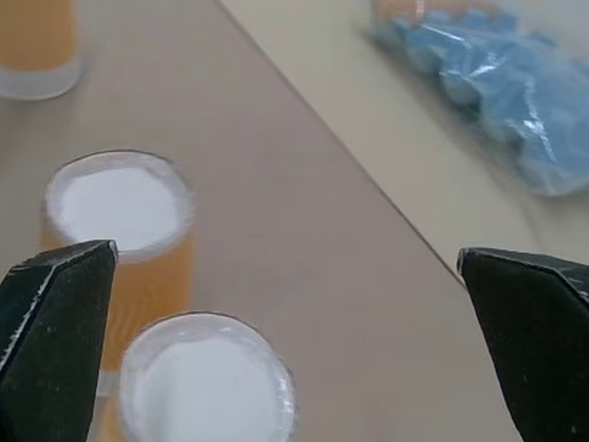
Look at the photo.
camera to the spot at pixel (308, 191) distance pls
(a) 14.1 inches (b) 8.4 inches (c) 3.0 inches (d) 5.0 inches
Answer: (a) 14.1 inches
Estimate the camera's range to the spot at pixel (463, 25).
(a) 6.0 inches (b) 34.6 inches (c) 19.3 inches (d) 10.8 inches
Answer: (c) 19.3 inches
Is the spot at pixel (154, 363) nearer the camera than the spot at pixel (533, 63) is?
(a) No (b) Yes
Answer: (b) Yes
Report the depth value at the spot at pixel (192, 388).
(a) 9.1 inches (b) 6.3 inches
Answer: (b) 6.3 inches
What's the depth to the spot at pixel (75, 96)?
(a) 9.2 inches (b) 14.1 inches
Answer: (b) 14.1 inches
